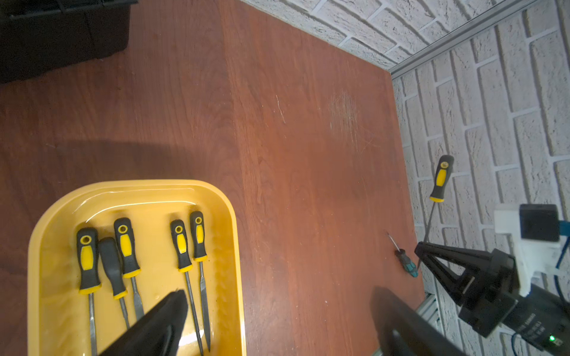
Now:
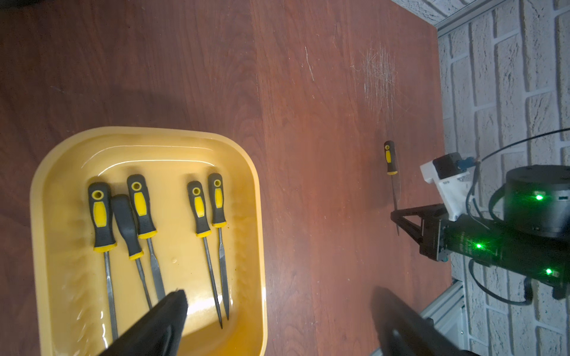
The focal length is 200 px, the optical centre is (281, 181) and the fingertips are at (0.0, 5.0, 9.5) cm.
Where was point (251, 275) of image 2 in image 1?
[231, 305]
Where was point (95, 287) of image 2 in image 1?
[78, 329]
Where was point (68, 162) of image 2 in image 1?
[62, 213]
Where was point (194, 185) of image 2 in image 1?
[177, 223]
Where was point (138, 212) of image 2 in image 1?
[123, 253]
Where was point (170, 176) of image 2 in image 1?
[154, 216]
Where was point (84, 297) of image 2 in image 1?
[67, 341]
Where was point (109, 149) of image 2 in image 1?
[97, 196]
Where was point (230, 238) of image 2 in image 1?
[211, 270]
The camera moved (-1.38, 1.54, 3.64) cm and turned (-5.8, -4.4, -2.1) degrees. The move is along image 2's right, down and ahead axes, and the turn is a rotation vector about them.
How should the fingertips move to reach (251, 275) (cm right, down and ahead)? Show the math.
In image 1: (231, 305)
Lens distortion: small
Without the rotation = (231, 305) rotated by (5.8, 4.4, 2.1) degrees = (245, 275)
Parallax in x = 245 - 251 = -6 px, too small to triangulate
Estimated depth: about 23.6 cm
Right of the camera: about -3.6 cm
Down from the camera: about 10.4 cm
Offset = (right, down, depth) - fingertips = (-3.6, 10.4, 23.6) - (0.0, 5.0, 9.5) = (-3.6, 5.4, 14.1) cm
Would the fingertips close on that exact spot? no
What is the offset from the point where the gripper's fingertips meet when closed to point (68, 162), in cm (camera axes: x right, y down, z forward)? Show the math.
In image 1: (62, 213)
Lens distortion: small
Without the rotation = (62, 213) rotated by (5.8, 4.4, 2.1) degrees = (94, 184)
Parallax in x = 94 - 68 = 26 px
Pixels from centre = 94 - 281 = -187 px
Depth = (focal length * move right - pixels from centre * move ahead) / parallax = (200 * (-1.38) - (-187) * 3.64) / 26 = (-276 - (-680.68)) / 26 = 404.68 / 26 = 15.6 cm
Right of the camera = (x - centre x) * depth / focal length = (68 - 281) * 15.6 / 200 = -16.6 cm
Down from the camera = (y - centre y) * depth / focal length = (162 - 181) * 15.6 / 200 = -1.5 cm
Offset = (right, down, depth) - fingertips = (-16.6, -1.5, 15.6) - (0.0, 5.0, 9.5) = (-16.6, -6.5, 6.1) cm
Would the fingertips close on that exact spot? no
